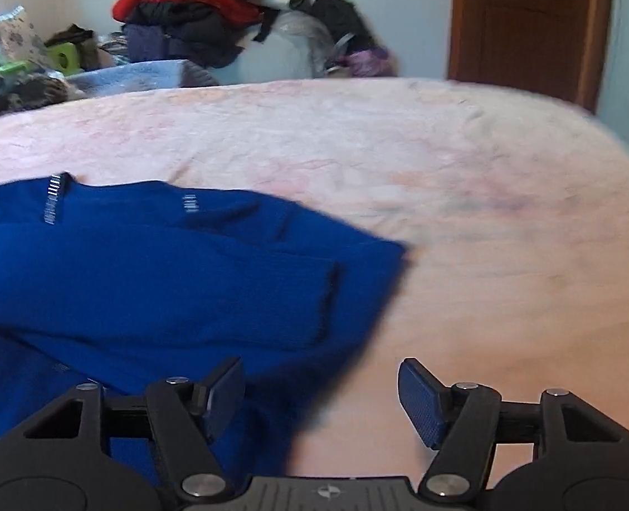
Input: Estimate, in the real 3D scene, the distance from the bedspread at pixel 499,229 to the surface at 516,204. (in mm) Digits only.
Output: 55
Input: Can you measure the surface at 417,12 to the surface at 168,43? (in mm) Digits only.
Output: 1292
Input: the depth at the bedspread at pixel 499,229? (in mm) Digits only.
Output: 340
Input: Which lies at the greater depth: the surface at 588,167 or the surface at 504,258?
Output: surface at 588,167
